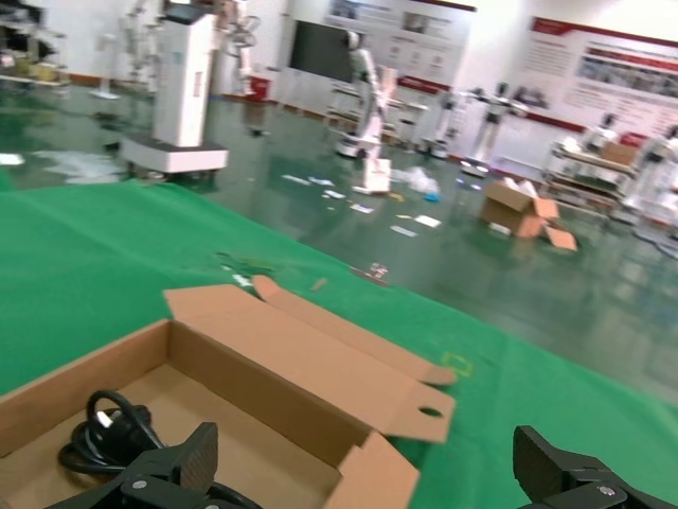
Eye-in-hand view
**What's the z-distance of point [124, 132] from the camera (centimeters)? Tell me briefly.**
The depth of point [124, 132] is 369.9 cm.

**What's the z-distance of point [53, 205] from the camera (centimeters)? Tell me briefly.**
The depth of point [53, 205] is 66.2 cm.

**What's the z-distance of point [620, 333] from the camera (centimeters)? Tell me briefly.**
The depth of point [620, 333] is 260.7 cm.

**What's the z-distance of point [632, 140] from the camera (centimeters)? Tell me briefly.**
The depth of point [632, 140] is 486.0 cm.

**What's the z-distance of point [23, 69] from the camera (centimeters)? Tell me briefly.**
The depth of point [23, 69] is 439.4 cm.

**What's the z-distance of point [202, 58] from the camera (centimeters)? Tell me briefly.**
The depth of point [202, 58] is 256.6 cm.

